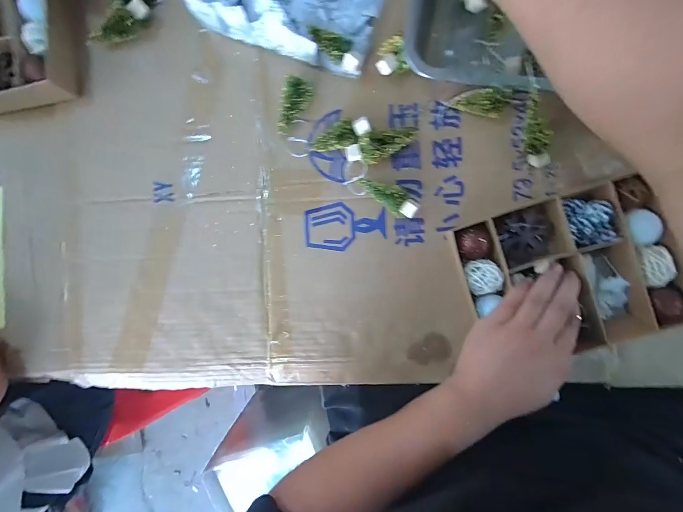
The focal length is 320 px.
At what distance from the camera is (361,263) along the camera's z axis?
39.5 cm

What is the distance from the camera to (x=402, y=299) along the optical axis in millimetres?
394

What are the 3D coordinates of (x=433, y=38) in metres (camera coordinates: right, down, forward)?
(0.107, -0.253, 0.377)

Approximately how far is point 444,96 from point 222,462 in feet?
2.37

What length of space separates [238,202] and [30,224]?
0.28 meters

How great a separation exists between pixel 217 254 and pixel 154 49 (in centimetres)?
26.3

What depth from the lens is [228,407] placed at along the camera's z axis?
1.17 metres

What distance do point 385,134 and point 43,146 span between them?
434mm

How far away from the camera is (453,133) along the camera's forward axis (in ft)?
1.24

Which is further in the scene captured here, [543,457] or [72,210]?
[72,210]

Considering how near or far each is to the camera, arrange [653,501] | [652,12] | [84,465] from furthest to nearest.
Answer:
[84,465] > [653,501] > [652,12]

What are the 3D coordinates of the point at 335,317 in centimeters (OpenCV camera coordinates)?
(-0.7, 7.6, 39.8)

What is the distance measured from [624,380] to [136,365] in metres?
0.58

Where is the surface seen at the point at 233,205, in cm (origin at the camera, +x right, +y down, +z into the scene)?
(-13.4, -6.3, 40.0)

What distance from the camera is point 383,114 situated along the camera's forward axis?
1.267 feet

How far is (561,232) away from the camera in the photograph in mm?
339

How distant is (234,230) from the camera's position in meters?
0.40

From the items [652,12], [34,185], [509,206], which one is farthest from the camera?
[34,185]

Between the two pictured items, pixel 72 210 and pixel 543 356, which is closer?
pixel 543 356

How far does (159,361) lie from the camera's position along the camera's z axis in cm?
41.5

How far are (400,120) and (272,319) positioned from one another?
289 millimetres

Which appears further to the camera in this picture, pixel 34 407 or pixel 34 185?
pixel 34 407

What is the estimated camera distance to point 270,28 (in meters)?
0.37
